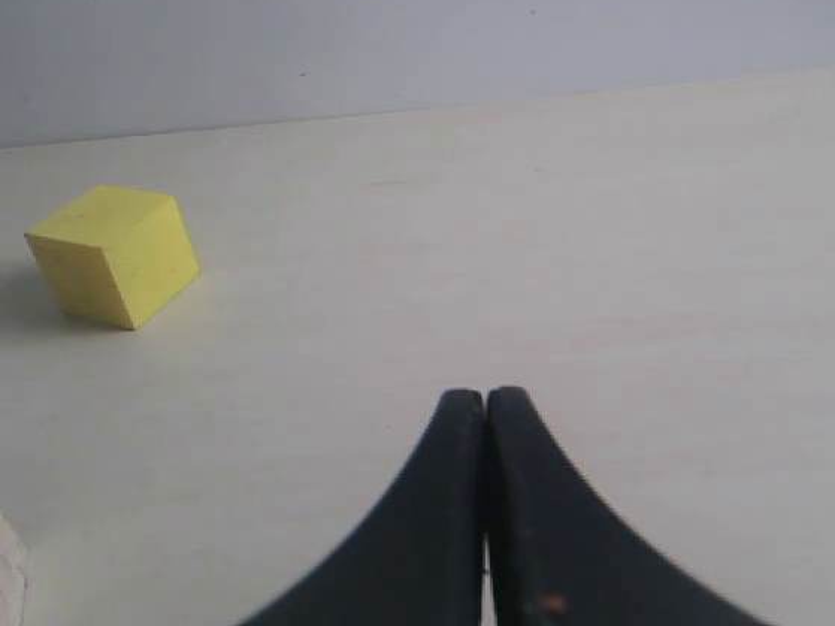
gap fingertips the yellow cube ... 361 mm
